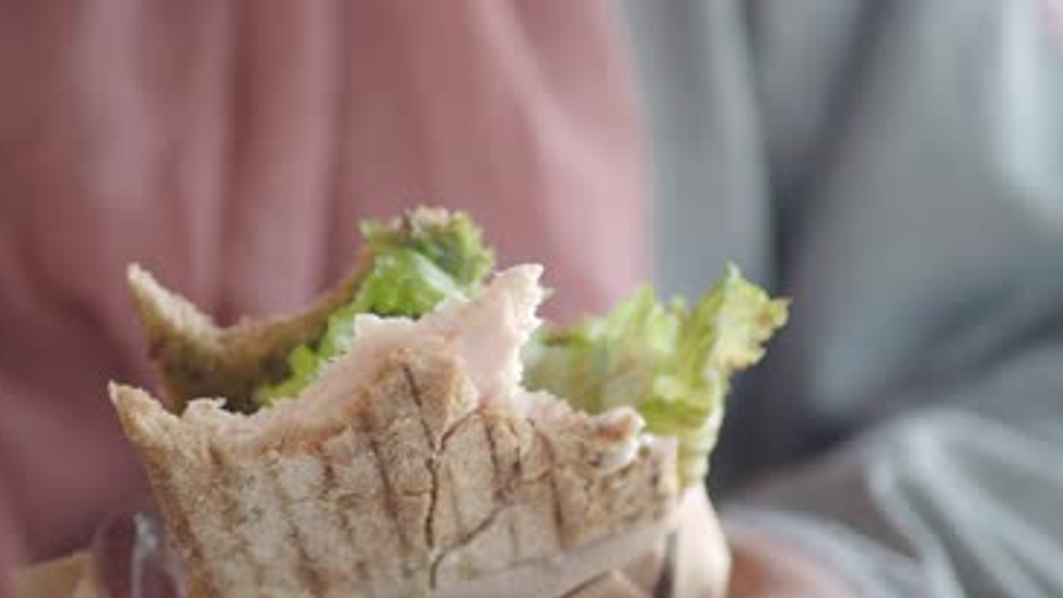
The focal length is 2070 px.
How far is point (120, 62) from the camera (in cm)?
55.4
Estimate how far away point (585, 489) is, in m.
0.390
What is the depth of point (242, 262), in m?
0.560
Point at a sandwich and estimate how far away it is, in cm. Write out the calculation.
Pixel: (419, 431)
Edges: (152, 489), (779, 326)
Size in the image = √((779 − 152)² + (489 − 326)²) = 648 px
True size ≈ 12.1 cm
Depth = focal length × true size / size in the image = 2070 × 12.1 / 648 = 38.7 cm
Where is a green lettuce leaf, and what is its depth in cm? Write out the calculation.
Pixel: (660, 361)
Edges: (527, 384), (785, 320)
Size in the image = √((785 − 527)² + (384 − 320)²) = 266 px
True size ≈ 5.2 cm
Depth = focal length × true size / size in the image = 2070 × 5.2 / 266 = 40.5 cm
